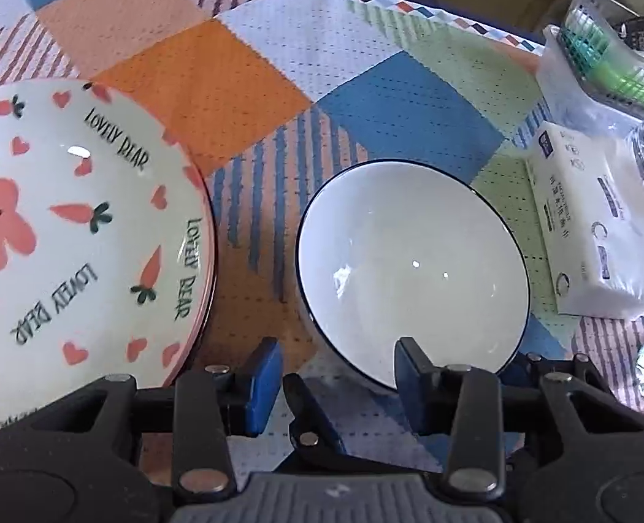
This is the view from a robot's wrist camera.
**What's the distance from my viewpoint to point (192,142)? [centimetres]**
27.2 centimetres

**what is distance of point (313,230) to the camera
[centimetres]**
20.1 centimetres

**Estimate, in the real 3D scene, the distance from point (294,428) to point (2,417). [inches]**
5.1 inches

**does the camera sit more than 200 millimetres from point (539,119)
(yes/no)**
Yes

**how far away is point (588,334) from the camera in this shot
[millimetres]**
282 millimetres

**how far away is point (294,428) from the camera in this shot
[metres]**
0.177 metres

